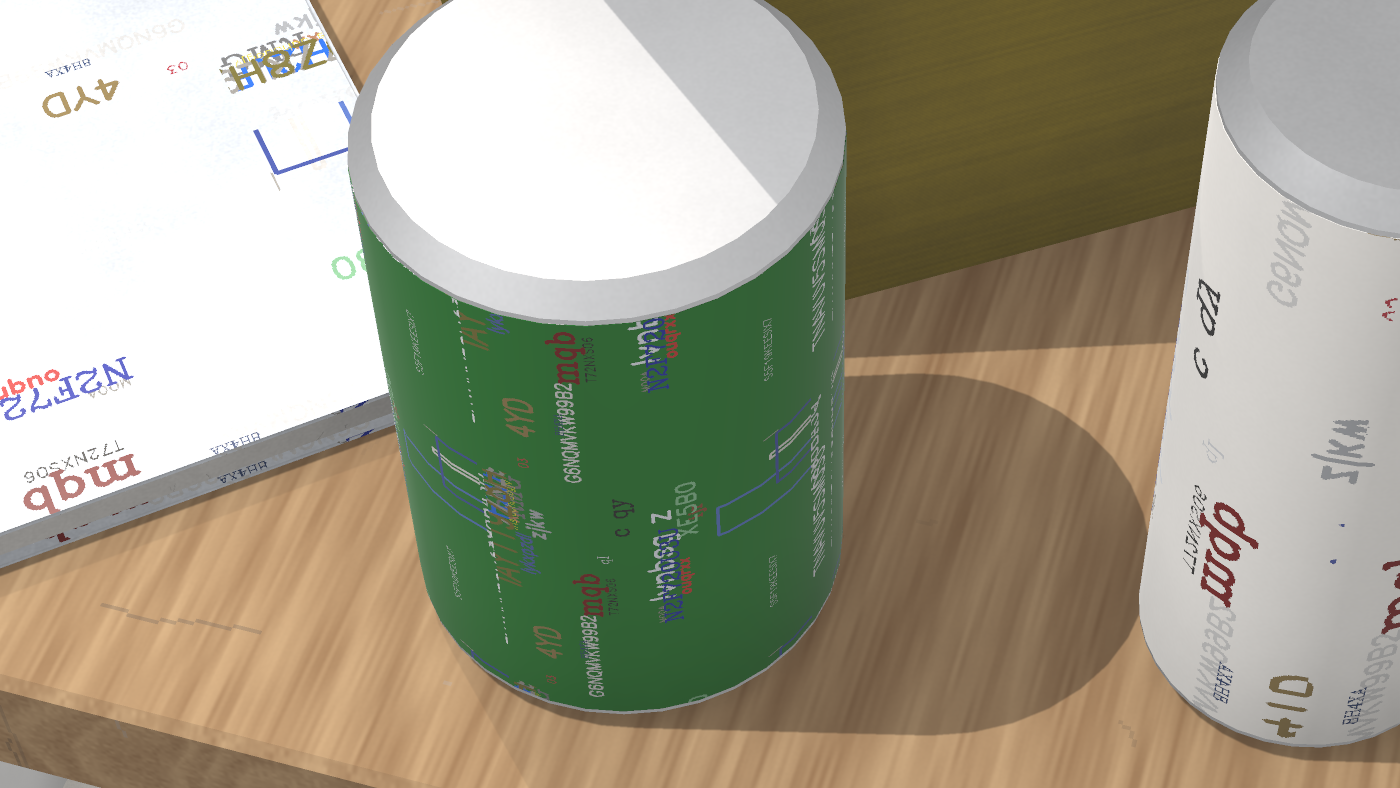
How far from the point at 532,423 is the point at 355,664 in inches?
3.55

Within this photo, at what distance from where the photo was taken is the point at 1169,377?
1.762 ft

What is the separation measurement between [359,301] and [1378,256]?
21.7 cm

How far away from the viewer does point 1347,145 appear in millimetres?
389

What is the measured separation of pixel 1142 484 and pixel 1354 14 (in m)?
0.136

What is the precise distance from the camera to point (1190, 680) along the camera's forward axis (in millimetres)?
483

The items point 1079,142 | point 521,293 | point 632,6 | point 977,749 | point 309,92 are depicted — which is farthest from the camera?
point 309,92

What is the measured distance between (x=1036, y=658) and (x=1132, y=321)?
7.8cm

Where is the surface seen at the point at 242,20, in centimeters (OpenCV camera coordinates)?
(-9.2, -7.5, 59.0)

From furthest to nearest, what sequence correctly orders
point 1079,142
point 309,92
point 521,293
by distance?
1. point 309,92
2. point 1079,142
3. point 521,293

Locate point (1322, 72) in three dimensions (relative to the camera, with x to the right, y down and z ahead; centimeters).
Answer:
(8.5, -4.4, 39.8)

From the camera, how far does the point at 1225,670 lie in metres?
0.474

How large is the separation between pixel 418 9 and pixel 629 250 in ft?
0.674

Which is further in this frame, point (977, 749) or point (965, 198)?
point (965, 198)

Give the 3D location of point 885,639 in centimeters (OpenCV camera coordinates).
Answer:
(3.2, 4.2, 50.3)

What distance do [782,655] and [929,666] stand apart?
0.083 feet

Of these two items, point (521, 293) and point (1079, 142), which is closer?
point (521, 293)

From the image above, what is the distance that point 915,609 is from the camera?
0.507 m

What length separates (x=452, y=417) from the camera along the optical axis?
0.441 m

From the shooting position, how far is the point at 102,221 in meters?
0.557

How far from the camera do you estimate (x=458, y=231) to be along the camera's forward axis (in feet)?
1.368

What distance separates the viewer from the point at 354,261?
1.800ft
